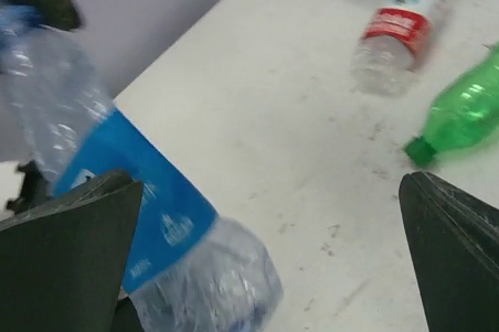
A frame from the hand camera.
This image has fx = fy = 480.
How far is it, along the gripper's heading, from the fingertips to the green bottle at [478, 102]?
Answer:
22.2 cm
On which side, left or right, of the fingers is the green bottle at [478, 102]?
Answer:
right
